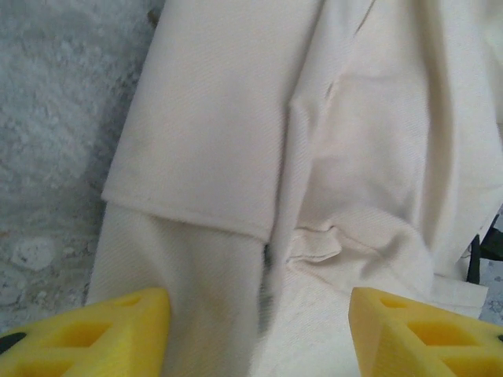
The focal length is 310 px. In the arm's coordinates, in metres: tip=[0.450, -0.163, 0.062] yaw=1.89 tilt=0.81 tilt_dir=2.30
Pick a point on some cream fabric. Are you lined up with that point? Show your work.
Cream fabric: at (362, 133)
Where the gripper would land if lowered straight down: (243, 296)
Offset right in the image ~ 0.073 m
Offset up in the image ~ 0.052 m
Image right, in the arm's axes = (cos(yaw), sin(yaw)) = (cos(1.89), sin(1.89)) = (-0.314, 0.949)
Image up, in the arm's axes = (-sin(yaw), cos(yaw)) = (-0.949, -0.314)
Move = offset right * image right + offset up * image up = 0.073 * (-0.314, 0.949) + 0.052 * (-0.949, -0.314) = (-0.072, 0.053) m
Target = tip + move = (0.450, -0.163) + (-0.072, 0.053) = (0.378, -0.110) m
Distance to move = sqrt((-0.072)**2 + 0.053**2) = 0.089 m
Lined up (within 0.02 m)? 0.089 >= 0.02, so no
